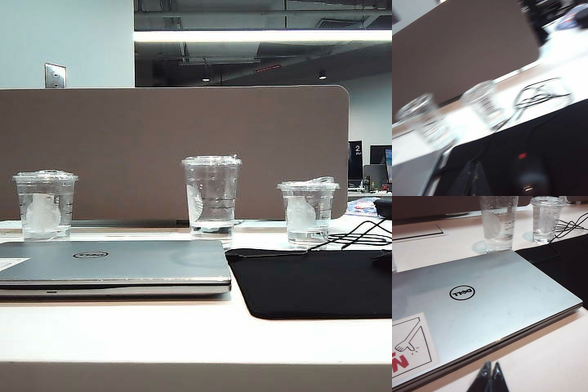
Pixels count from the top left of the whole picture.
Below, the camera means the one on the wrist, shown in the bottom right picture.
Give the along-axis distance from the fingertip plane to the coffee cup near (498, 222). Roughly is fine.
371 millimetres
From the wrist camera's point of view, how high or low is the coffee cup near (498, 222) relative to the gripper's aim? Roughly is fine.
Up 19 millimetres
